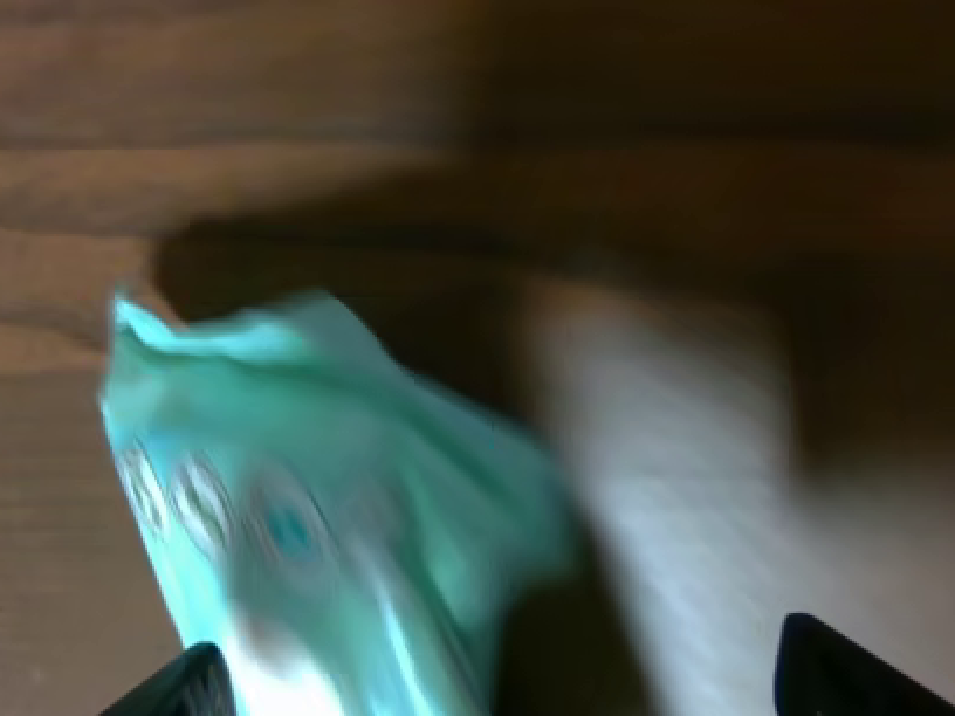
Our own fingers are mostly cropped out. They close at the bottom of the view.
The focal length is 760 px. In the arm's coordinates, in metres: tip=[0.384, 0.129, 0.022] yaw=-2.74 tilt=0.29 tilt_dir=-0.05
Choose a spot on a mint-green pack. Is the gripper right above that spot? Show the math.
Mint-green pack: pixel (352, 506)
Where the gripper would land: (524, 594)
Gap right in the image: about -0.021 m
Gap up in the image: about 0.019 m
Image right, in the arm's axes = (cos(yaw), sin(yaw)) = (cos(-2.74), sin(-2.74)) = (-0.920, -0.391)
Image up, in the arm's axes = (-sin(yaw), cos(yaw)) = (0.391, -0.920)
Move = gap right * image right + gap up * image up = -0.021 * (-0.920, -0.391) + 0.019 * (0.391, -0.920) = (0.027, -0.009) m
Goal = tip + move = (0.384, 0.129) + (0.027, -0.009) = (0.411, 0.120) m
Distance to move = sqrt(0.027^2 + (-0.009)^2) = 0.028 m
Lined up (within 0.02 m)? 0.028 >= 0.02, so no
